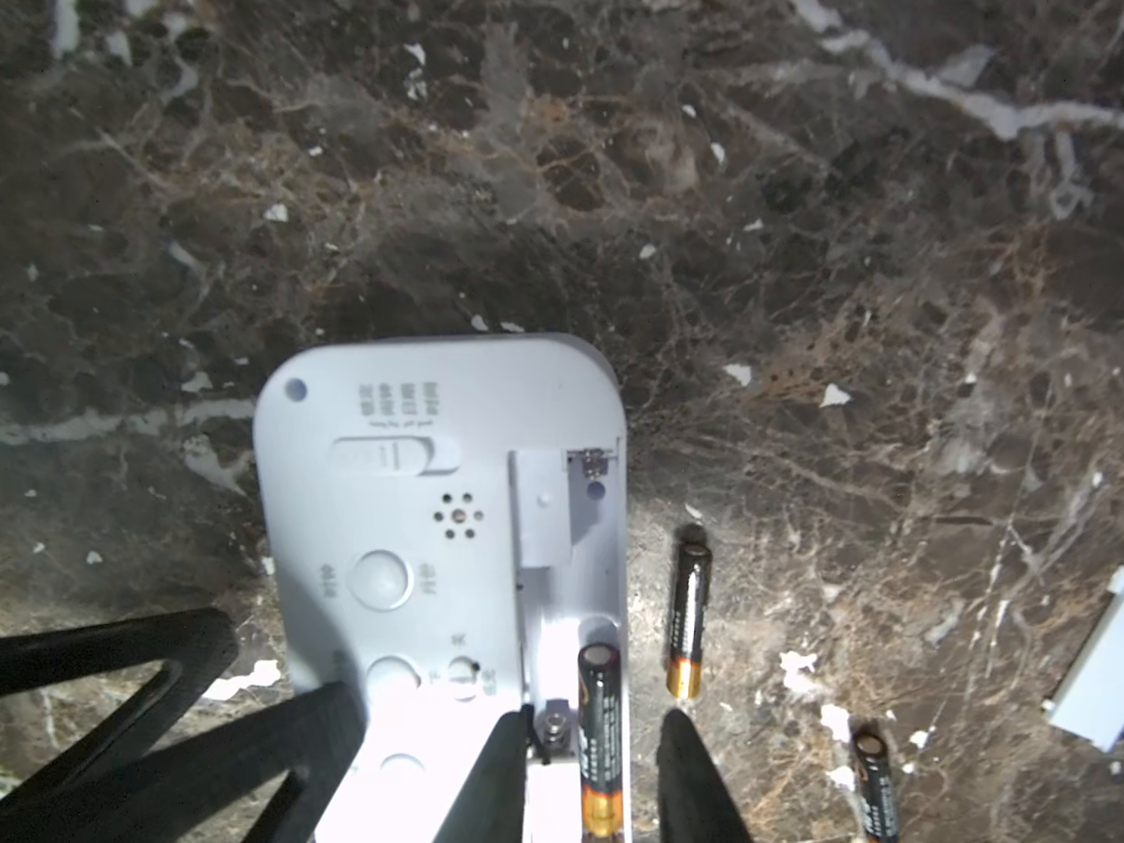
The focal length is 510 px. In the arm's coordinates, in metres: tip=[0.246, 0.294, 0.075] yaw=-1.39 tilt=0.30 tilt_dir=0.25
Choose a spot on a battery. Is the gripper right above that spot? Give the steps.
Battery: at (694, 558)
Going straight down, the gripper lands at: (593, 668)
Error right in the image ≈ 0.028 m
Error up in the image ≈ 0.009 m
Image right, in the arm's axes = (cos(yaw), sin(yaw)) = (cos(-1.39), sin(-1.39)) = (0.180, -0.984)
Image up, in the arm's axes = (-sin(yaw), cos(yaw)) = (0.984, 0.180)
Move = error right × image right + error up × image up = 0.028 × (0.180, -0.984) + 0.009 × (0.984, 0.180) = (0.014, -0.026) m
Goal = tip + move = (0.246, 0.294) + (0.014, -0.026) = (0.260, 0.268) m
Length of the move = √(0.014² + (-0.026)²) = 0.030 m
Lined up (within 0.02 m)? 0.030 ≥ 0.02, so no
